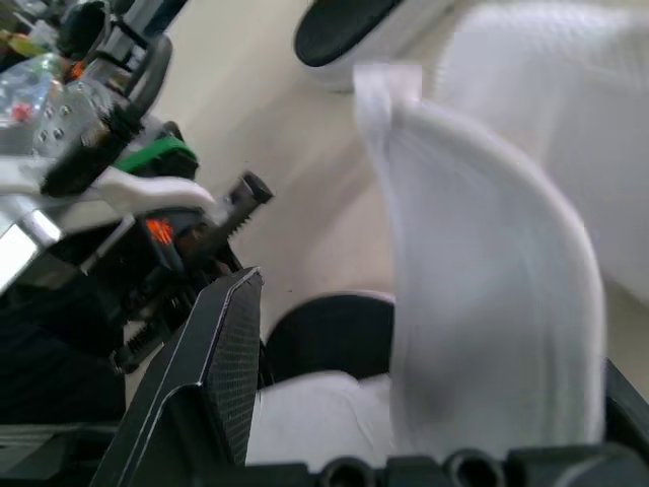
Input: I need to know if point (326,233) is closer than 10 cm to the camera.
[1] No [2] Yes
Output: 1
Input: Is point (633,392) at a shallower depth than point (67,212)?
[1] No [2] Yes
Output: 2
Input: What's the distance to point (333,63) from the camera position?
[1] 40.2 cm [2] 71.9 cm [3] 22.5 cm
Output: 3
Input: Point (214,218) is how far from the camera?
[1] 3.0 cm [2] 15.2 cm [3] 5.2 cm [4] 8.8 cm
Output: 2
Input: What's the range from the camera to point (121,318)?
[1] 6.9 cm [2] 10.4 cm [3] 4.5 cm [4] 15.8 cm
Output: 4
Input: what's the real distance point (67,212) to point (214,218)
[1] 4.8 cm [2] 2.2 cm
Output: 1
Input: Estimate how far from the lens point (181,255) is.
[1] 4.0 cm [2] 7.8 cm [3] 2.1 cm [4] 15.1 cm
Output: 4
